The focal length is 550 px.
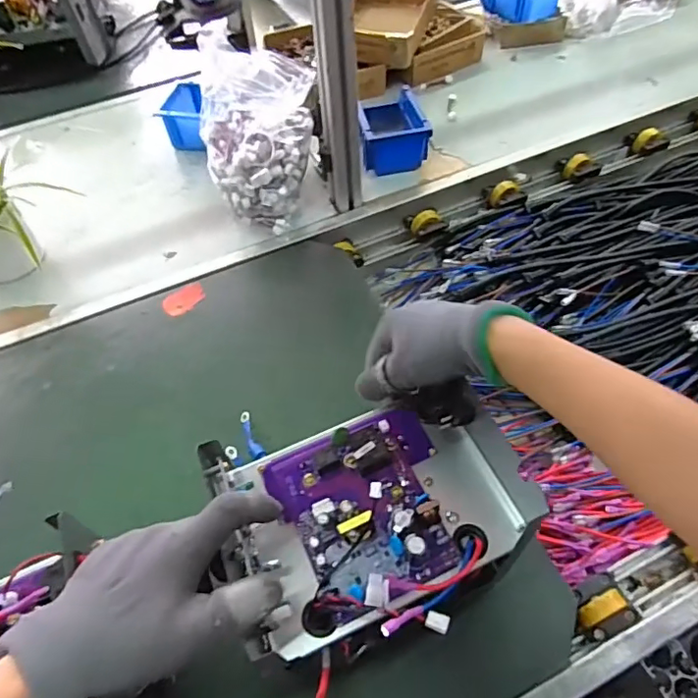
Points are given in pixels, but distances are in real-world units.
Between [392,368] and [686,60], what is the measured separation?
1018 millimetres

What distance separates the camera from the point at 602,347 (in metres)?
0.73

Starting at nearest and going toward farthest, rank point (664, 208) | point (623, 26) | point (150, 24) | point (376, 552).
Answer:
point (376, 552) → point (664, 208) → point (623, 26) → point (150, 24)

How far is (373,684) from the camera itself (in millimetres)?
477

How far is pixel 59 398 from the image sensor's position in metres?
0.67

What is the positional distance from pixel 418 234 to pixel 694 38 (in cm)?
76.3

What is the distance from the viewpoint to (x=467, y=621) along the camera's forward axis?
19.74 inches

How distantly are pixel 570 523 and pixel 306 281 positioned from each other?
1.464ft

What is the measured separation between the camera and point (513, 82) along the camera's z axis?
101.9 centimetres

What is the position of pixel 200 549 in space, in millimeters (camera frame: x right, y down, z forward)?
(-88, 119, 327)

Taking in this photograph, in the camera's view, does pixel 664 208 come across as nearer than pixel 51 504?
No

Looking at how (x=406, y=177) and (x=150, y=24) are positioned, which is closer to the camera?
(x=406, y=177)

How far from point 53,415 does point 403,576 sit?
1.564 feet

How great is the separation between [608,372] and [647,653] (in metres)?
0.31

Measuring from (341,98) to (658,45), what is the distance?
0.78 meters

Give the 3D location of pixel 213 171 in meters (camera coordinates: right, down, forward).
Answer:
(-0.195, -0.256, 0.792)

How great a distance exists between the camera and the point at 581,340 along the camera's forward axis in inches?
28.92

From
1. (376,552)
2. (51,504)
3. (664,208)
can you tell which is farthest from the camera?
(664,208)

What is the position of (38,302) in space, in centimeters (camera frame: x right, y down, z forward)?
(-43.3, -6.5, 76.9)

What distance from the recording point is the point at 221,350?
71.1cm

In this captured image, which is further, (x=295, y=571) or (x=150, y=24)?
(x=150, y=24)

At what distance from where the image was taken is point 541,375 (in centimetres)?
34.8

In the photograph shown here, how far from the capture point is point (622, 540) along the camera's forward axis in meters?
0.57
